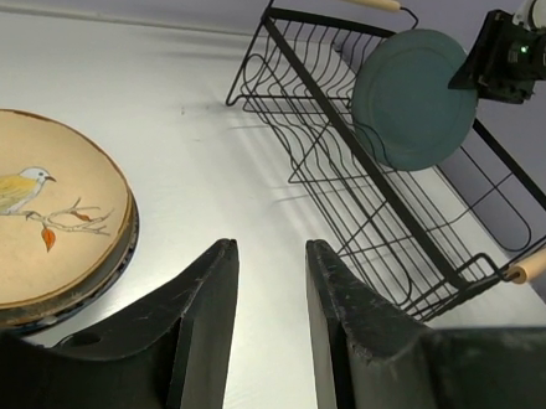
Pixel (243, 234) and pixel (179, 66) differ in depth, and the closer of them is pixel (243, 234).
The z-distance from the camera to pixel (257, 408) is seventeen inches.
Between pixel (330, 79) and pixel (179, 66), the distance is twelve inches.
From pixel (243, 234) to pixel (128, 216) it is seven inches.
